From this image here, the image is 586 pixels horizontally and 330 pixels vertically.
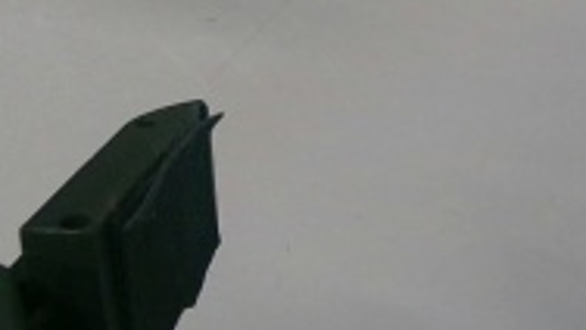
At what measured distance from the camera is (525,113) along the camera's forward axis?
0.210 m

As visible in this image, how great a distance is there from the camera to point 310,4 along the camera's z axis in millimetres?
291

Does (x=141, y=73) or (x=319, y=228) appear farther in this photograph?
(x=141, y=73)

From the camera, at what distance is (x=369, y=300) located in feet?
0.572

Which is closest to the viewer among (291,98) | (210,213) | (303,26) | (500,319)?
(210,213)

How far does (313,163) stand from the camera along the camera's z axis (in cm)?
21.7

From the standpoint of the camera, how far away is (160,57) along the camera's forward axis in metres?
0.287

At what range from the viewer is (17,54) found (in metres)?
0.317

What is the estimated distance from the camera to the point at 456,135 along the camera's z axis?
0.210 meters

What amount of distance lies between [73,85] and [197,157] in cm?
20.8

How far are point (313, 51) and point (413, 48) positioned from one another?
39 millimetres

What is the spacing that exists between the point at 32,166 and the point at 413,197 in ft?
0.450

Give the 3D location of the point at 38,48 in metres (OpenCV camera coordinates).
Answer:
(-0.112, -0.053, 0.317)

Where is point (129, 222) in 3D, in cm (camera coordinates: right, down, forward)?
(-1.7, 0.6, 7.6)

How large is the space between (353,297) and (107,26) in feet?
0.650

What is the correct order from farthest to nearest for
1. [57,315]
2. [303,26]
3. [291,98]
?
[303,26], [291,98], [57,315]

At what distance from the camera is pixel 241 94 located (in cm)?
25.4

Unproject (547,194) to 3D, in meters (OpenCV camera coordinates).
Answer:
(0.072, 0.008, 0.184)

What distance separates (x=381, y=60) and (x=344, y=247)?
0.087 metres

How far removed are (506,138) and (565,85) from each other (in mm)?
32

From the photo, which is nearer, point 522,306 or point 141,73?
point 522,306

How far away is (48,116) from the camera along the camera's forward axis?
273 millimetres

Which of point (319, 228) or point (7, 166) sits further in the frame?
point (7, 166)
